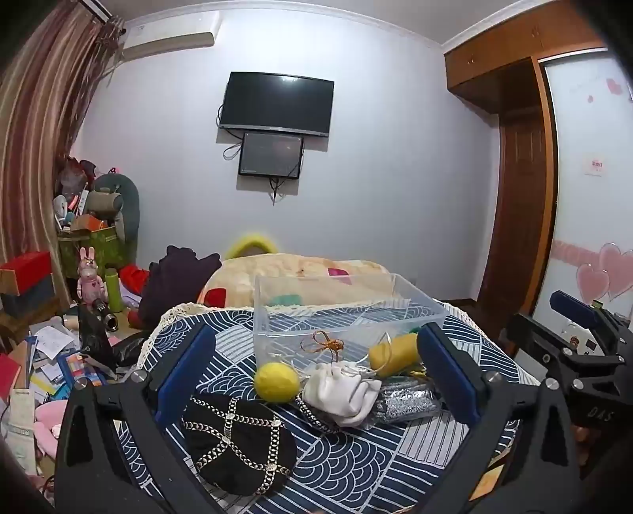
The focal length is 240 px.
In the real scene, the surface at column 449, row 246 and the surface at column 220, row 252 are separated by 1.87 metres, point to point.
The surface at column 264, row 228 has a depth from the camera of 1.61 metres.
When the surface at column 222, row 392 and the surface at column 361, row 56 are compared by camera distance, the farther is the surface at column 361, row 56.
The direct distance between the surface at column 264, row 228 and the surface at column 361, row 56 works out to 1.55 metres.
